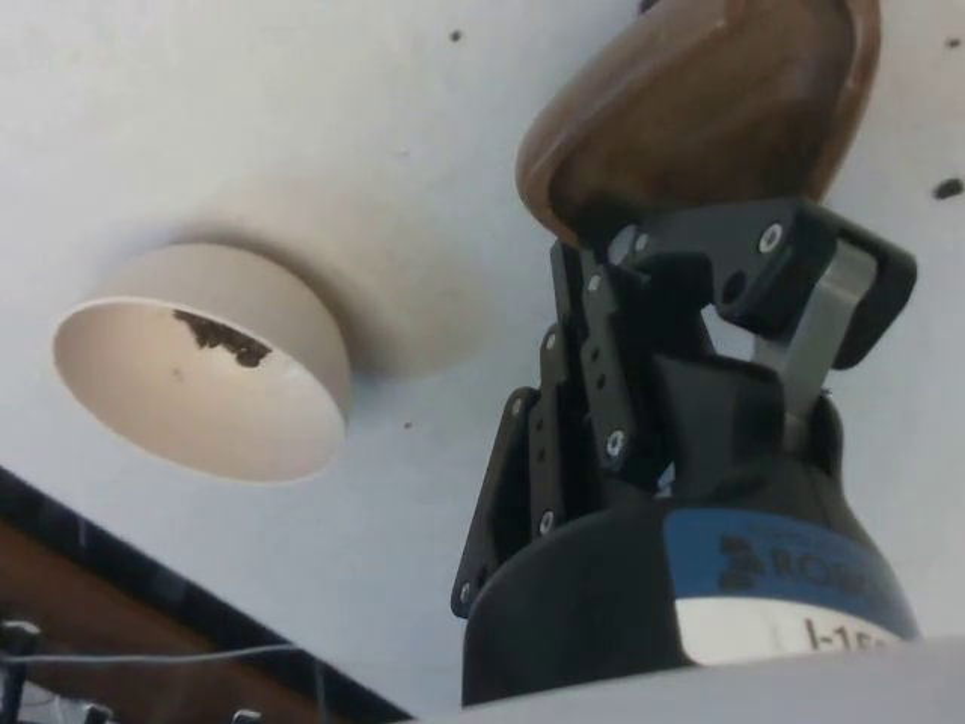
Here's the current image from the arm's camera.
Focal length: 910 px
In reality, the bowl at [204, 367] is 0.108 meters wide.
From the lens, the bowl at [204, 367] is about 0.418 meters away.
